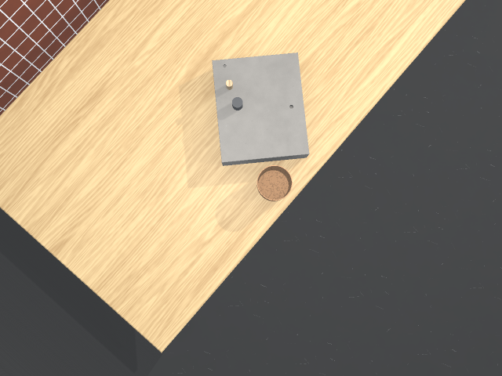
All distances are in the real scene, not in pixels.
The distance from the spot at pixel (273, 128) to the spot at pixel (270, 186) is 10.4 centimetres.
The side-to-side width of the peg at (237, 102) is 1.9 centimetres.
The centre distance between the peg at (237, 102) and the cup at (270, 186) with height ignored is 15.3 centimetres.
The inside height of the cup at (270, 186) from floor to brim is 4.3 centimetres.
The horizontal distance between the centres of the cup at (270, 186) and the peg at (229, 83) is 18.9 centimetres.
